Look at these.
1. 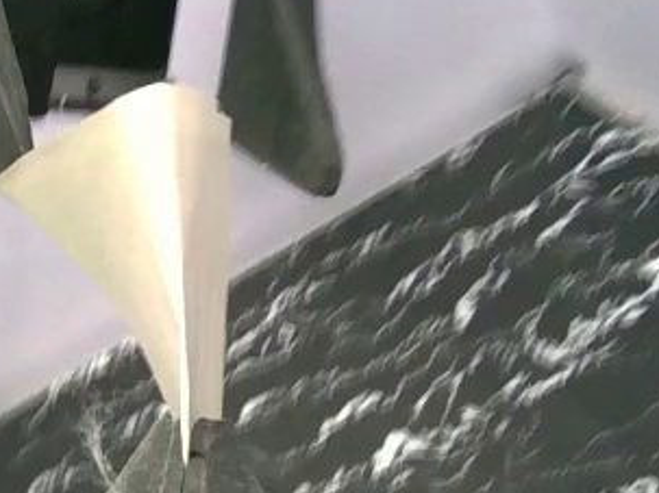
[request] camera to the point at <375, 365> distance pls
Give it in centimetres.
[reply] The distance between the lens and the point at <375, 365> is 75.9 centimeters.
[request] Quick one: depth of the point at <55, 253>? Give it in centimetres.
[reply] The camera is separated from the point at <55, 253> by 83.5 centimeters.
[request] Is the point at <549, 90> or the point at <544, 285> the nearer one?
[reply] Comparing the point at <549, 90> with the point at <544, 285>, the nearer to the camera is the point at <544, 285>.
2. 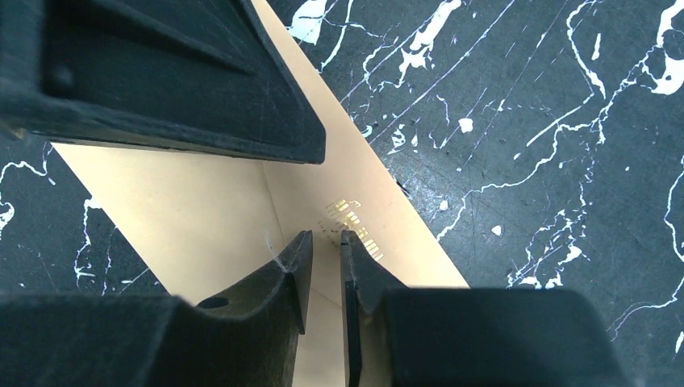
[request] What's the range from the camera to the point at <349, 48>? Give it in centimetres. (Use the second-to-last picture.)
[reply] The distance from the camera to the point at <349, 48> comes out to 87.3 centimeters.
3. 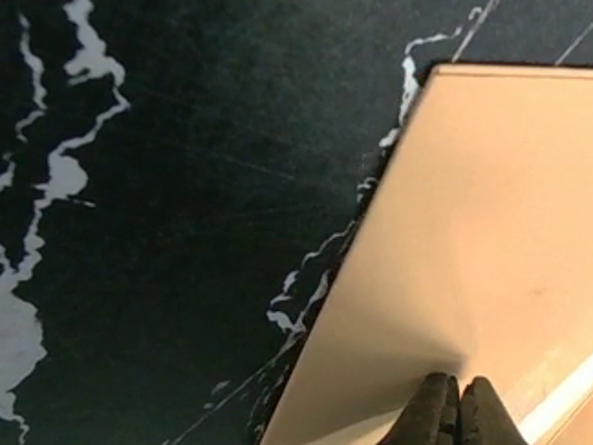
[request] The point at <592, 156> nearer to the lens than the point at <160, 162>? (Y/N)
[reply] N
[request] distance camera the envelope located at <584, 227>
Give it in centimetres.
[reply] The distance between the lens and the envelope located at <584, 227> is 12.3 centimeters.
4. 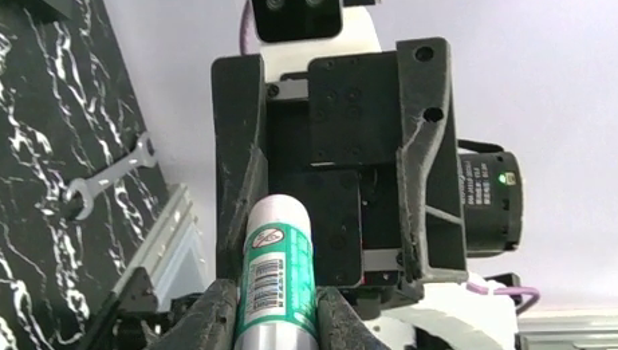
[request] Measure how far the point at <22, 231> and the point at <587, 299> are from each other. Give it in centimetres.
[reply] A straight line from the point at <22, 231> to the point at <587, 299> would be 78.8 centimeters long.
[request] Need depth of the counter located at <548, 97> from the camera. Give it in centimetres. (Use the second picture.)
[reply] The camera is separated from the counter located at <548, 97> by 15.0 centimeters.
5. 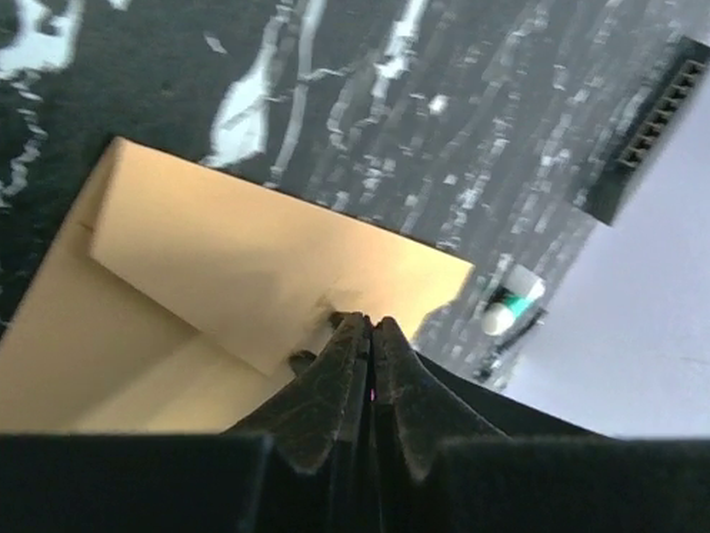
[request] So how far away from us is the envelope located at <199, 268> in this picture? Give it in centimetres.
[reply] From the viewpoint of this photo, the envelope located at <199, 268> is 12.5 centimeters away.
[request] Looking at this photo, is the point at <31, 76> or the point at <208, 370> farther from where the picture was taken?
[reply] Of the point at <31, 76> and the point at <208, 370>, the more remote from the camera is the point at <208, 370>.
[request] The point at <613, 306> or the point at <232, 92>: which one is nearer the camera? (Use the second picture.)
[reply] Between the point at <613, 306> and the point at <232, 92>, the one that comes first in depth is the point at <232, 92>.
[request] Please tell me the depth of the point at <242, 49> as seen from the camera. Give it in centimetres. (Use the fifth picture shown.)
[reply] Seen from the camera, the point at <242, 49> lies at a depth of 10.1 centimeters.
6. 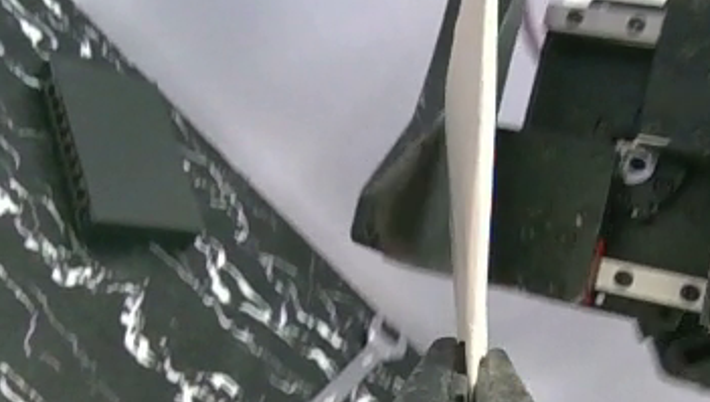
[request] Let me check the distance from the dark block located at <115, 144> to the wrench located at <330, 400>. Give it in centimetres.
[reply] The direct distance between the dark block located at <115, 144> and the wrench located at <330, 400> works out to 27.8 centimeters.
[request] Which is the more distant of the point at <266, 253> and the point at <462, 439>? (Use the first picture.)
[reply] Of the point at <266, 253> and the point at <462, 439>, the one with the larger depth is the point at <266, 253>.
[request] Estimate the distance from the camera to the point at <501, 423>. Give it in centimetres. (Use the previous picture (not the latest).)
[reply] The point at <501, 423> appears at a camera distance of 17.8 centimeters.
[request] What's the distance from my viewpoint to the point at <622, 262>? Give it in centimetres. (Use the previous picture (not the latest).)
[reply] The depth of the point at <622, 262> is 77.4 centimeters.
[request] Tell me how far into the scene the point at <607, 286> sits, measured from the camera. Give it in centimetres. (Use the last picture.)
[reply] The point at <607, 286> appears at a camera distance of 25.4 centimeters.
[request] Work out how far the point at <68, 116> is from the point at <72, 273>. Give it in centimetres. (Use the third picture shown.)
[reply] The point at <72, 273> lies at a distance from the point at <68, 116> of about 2.0 centimeters.
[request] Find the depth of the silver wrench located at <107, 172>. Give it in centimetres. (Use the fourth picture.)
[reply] The depth of the silver wrench located at <107, 172> is 67.1 centimeters.
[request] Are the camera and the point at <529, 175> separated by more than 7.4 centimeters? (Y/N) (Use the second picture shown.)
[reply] Y
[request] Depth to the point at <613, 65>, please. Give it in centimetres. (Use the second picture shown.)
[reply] The z-distance from the camera to the point at <613, 65> is 14.9 centimeters.
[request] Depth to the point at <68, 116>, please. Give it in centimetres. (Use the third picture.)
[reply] The camera sees the point at <68, 116> at a depth of 6.8 centimeters.
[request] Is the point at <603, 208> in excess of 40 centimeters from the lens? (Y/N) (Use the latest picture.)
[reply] N
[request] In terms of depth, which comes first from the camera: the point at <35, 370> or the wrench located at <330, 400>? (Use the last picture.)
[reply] Checking the point at <35, 370> against the wrench located at <330, 400>, the one with less depth is the point at <35, 370>.
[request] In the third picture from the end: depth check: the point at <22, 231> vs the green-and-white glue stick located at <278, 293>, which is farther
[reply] Out of the point at <22, 231> and the green-and-white glue stick located at <278, 293>, the one further from the camera is the point at <22, 231>.
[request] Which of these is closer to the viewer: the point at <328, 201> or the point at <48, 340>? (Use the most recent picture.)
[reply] When the point at <328, 201> and the point at <48, 340> are compared by distance to the camera, the closer is the point at <48, 340>.
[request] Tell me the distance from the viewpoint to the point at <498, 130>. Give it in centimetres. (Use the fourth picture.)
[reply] The point at <498, 130> has a depth from the camera of 76.6 centimeters.
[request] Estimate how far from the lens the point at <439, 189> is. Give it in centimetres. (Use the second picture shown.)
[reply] The range from the camera to the point at <439, 189> is 15.3 centimeters.
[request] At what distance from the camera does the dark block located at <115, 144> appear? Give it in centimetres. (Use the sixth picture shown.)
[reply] The dark block located at <115, 144> lies at roughly 74.1 centimeters from the camera.
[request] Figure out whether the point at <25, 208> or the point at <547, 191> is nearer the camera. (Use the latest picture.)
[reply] Of the point at <547, 191> and the point at <25, 208>, nearest the camera position is the point at <547, 191>.
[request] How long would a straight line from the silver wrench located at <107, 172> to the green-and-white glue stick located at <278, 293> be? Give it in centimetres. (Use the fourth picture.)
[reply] The direct distance between the silver wrench located at <107, 172> and the green-and-white glue stick located at <278, 293> works out to 59.0 centimeters.
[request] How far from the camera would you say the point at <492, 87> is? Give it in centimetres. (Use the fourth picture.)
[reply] The point at <492, 87> has a depth from the camera of 74.0 centimeters.
